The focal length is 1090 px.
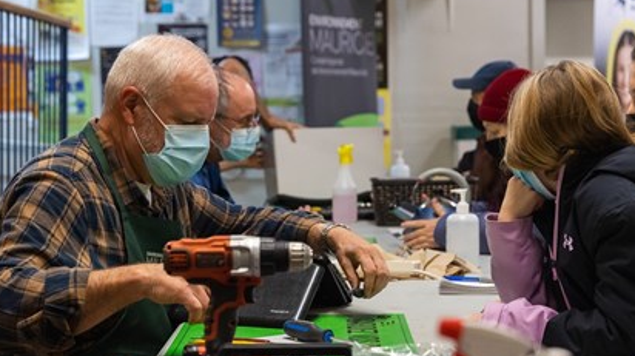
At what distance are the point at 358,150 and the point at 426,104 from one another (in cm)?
164

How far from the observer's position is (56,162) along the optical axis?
2.03 meters

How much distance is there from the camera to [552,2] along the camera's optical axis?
6.68 metres

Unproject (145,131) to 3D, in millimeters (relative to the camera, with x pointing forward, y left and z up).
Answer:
(2157, 338, 91)

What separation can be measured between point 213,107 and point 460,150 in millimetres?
4326

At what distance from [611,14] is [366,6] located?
1394 mm

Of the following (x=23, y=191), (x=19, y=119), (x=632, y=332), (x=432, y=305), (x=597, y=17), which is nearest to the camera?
(x=632, y=332)

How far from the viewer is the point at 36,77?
5.02m

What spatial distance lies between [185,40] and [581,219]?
3.01 ft

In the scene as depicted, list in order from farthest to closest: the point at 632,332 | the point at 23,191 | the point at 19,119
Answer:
1. the point at 19,119
2. the point at 23,191
3. the point at 632,332

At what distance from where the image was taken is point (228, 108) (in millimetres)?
3818

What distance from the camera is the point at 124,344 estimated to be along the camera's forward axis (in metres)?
1.96

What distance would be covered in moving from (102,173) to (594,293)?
37.3 inches

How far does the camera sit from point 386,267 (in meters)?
2.19

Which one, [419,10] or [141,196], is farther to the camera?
[419,10]

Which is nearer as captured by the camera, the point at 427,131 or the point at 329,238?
the point at 329,238

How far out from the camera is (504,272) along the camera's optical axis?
7.01ft

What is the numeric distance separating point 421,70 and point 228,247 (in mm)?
5197

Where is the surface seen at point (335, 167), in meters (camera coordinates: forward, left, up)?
(4.92, -0.08, 0.05)

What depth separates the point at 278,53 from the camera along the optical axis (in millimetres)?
6355

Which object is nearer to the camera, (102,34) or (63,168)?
(63,168)

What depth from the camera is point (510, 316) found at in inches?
71.6

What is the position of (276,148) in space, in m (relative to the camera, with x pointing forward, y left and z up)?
(4.86, 0.18, 0.13)
